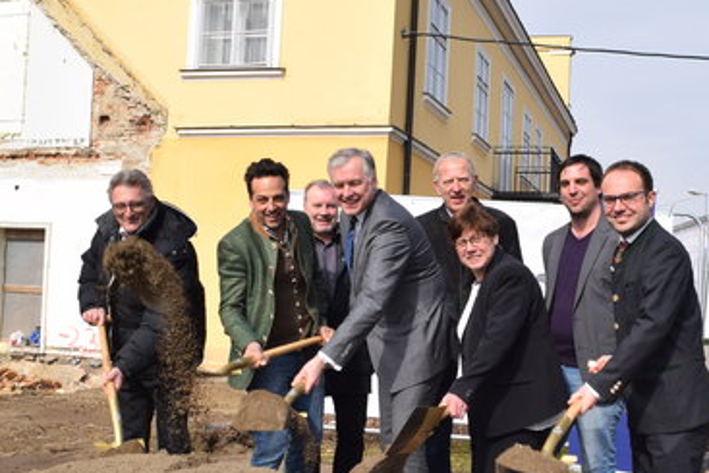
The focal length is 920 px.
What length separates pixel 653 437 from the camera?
335cm

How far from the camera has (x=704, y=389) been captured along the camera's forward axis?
334 cm

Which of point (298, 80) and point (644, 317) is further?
point (298, 80)

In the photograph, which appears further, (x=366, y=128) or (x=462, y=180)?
(x=366, y=128)

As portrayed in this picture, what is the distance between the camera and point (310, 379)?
371cm

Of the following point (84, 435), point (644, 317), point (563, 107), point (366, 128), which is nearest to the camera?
point (644, 317)

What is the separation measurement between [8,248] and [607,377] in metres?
11.5

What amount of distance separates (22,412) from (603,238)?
7688mm

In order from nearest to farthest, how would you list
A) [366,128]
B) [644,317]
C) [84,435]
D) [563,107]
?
[644,317], [84,435], [366,128], [563,107]

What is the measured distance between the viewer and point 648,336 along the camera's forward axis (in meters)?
3.30

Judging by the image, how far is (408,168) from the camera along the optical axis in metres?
12.4

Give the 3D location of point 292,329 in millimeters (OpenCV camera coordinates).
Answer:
(-293, 444, 4404)

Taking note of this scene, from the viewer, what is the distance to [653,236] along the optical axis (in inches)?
138

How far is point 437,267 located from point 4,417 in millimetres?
7068

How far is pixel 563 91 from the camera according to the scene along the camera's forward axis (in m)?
29.1

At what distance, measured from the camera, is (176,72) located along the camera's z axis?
41.0 ft

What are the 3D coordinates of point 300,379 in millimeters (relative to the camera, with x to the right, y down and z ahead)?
(-217, 579, 3721)

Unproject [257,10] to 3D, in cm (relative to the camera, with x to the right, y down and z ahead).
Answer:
(-125, -295, 1230)

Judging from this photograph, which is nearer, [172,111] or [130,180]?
[130,180]

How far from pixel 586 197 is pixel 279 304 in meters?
1.55

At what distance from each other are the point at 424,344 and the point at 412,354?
0.06 meters

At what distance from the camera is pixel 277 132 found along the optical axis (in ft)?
39.4

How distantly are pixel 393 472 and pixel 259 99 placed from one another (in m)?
8.85
